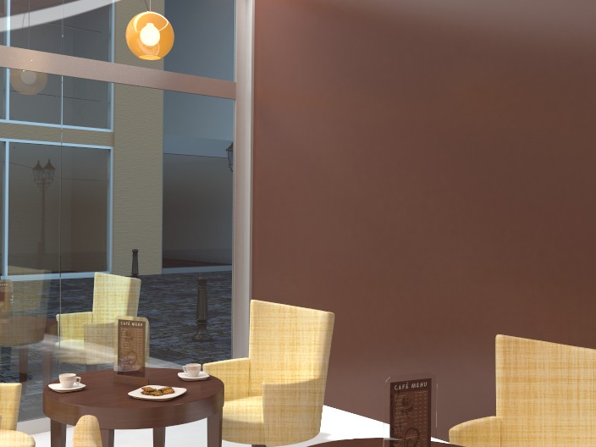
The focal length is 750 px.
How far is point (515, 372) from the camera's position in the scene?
3239 mm

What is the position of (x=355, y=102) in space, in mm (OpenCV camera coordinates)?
(418, -878, 5434)

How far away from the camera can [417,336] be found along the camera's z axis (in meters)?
4.99

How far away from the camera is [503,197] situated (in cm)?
447

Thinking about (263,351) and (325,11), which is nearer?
(263,351)

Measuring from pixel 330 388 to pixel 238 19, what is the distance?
122 inches

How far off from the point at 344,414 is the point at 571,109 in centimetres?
281

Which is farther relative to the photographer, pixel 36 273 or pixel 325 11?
pixel 325 11

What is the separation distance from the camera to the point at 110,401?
11.0 ft

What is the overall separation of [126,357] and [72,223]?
1.89 meters

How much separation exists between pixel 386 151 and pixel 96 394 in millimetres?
2665

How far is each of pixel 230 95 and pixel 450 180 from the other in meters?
2.26

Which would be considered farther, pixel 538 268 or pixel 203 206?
pixel 203 206

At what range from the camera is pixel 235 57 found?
20.6 feet

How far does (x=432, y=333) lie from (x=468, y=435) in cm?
183

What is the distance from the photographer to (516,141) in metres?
4.39

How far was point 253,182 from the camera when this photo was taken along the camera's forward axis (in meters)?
6.31

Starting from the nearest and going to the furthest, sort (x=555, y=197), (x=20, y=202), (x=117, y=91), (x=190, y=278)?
(x=555, y=197) < (x=20, y=202) < (x=117, y=91) < (x=190, y=278)

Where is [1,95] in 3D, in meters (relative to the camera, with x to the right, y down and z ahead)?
(-1.98, -0.86, 4.95)

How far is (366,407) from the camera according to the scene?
5345 mm

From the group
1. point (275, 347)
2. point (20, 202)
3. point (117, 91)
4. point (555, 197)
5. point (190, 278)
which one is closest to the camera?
point (555, 197)

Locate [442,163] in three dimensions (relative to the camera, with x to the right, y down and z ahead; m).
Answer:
(0.92, -0.38, 4.84)

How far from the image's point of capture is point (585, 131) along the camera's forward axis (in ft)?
13.2
